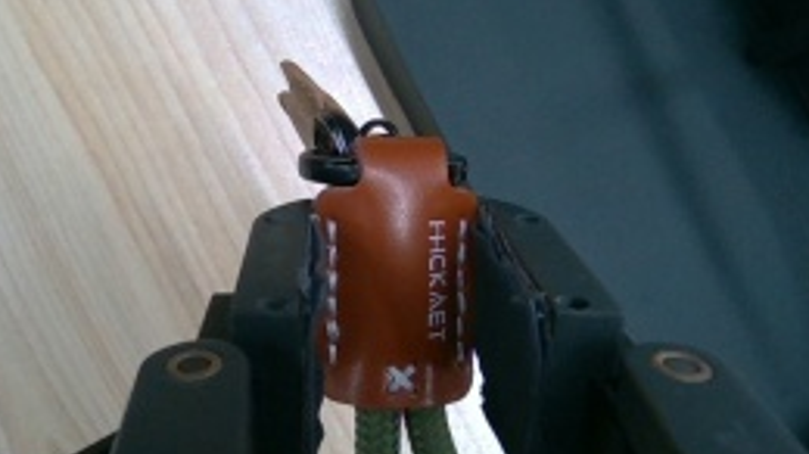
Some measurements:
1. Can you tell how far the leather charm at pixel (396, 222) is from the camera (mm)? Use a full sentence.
The z-distance from the camera to the leather charm at pixel (396, 222) is 83 mm.
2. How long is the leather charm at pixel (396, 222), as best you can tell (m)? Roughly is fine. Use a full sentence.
Physically, the leather charm at pixel (396, 222) is about 0.03 m in length.
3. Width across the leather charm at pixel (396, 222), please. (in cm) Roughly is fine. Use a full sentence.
The breadth of the leather charm at pixel (396, 222) is about 2 cm.
